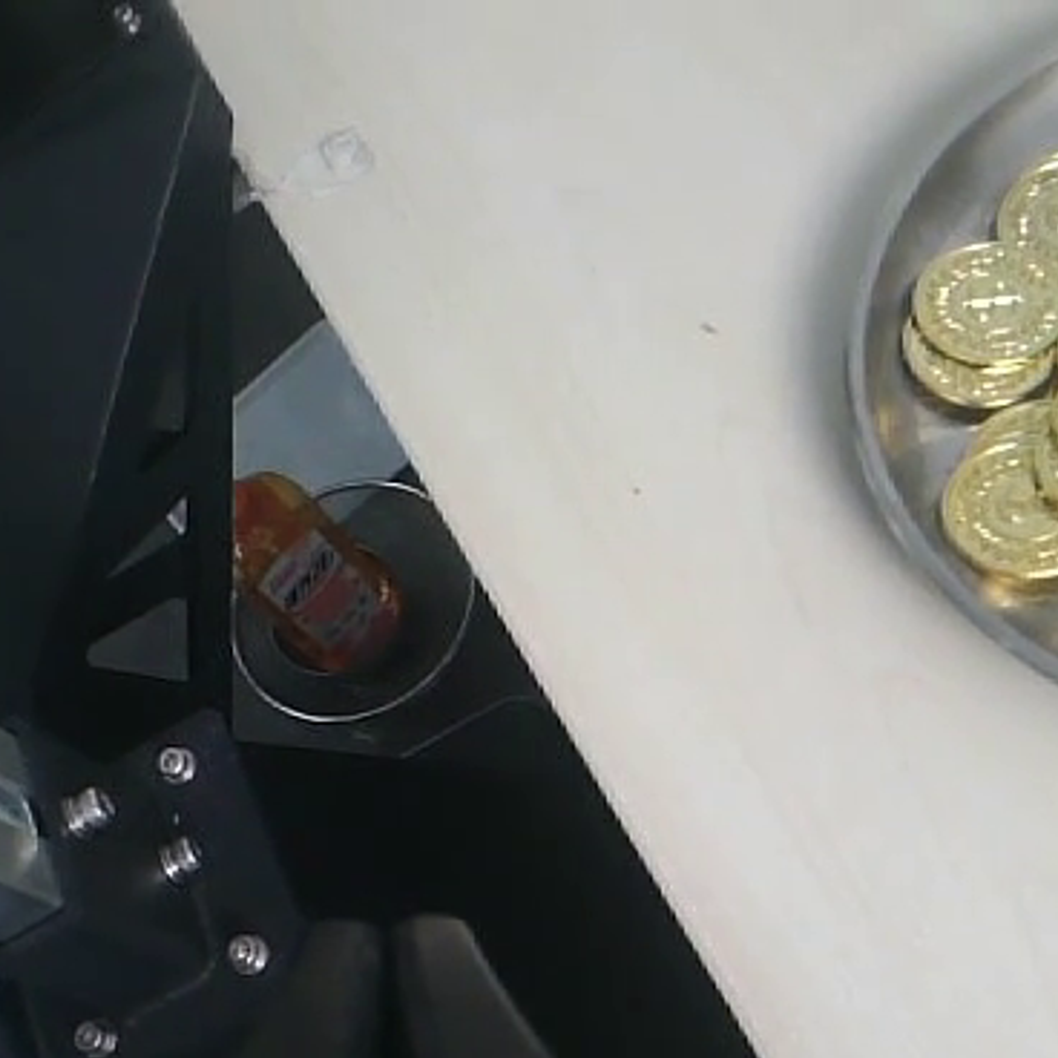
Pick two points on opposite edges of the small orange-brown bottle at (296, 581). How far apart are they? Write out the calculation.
Actual size ≈ 10.2 cm
Opposite edges: (266, 615), (343, 532)
Size in the image = √((343 − 266)² + (615 − 532)²) = 113 px
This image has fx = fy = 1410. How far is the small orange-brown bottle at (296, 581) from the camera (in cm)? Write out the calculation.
Depth = focal length × actual size / size in the image = 1410 × 10.2 / 113 = 127.3 cm
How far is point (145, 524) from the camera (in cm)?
52.6
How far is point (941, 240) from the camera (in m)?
0.36
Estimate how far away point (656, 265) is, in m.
0.40
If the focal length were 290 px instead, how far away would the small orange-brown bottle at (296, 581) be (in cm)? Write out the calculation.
Depth = focal length × actual size / size in the image = 290 × 10.2 / 113 = 26.2 cm
